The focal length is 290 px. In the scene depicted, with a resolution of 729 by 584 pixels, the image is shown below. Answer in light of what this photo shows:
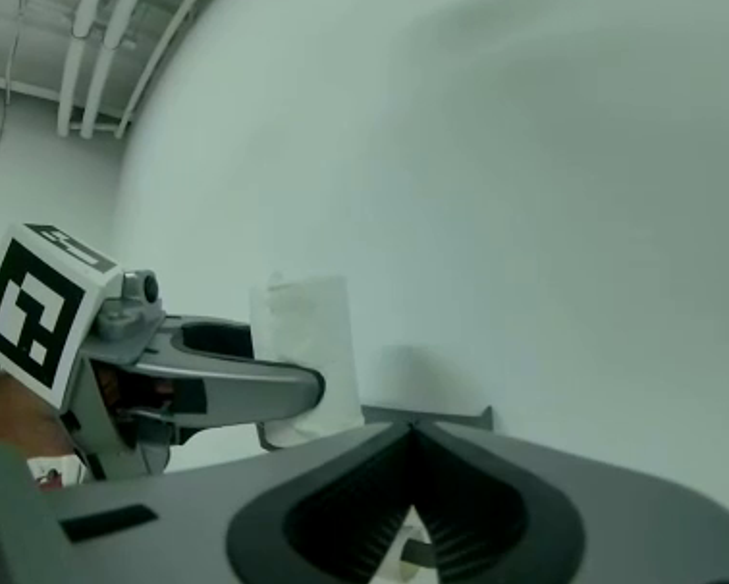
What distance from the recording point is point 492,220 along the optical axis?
0.632 feet

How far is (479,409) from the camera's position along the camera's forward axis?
0.197 meters

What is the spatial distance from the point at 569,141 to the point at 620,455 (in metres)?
0.219

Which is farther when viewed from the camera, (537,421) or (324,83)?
(324,83)

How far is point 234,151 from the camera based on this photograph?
443 millimetres

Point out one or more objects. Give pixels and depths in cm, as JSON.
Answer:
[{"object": "roll", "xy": [307, 338], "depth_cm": 16.3}]

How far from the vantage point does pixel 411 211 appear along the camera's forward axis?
9.29 inches

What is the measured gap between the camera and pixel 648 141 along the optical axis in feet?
0.398

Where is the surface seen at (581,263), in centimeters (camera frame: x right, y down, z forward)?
(13.8, -1.8, 15.5)

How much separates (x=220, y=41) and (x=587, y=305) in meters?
0.922

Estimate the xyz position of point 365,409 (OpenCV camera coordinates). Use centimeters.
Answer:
(-0.1, 10.7, 25.9)

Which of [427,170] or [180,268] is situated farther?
[180,268]

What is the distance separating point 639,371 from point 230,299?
18.53 inches

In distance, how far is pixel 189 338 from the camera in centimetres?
19.8

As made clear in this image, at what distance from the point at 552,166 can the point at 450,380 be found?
0.574 feet

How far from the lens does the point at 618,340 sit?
0.140m

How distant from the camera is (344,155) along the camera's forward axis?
28.7cm

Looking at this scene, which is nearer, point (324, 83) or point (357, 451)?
point (357, 451)
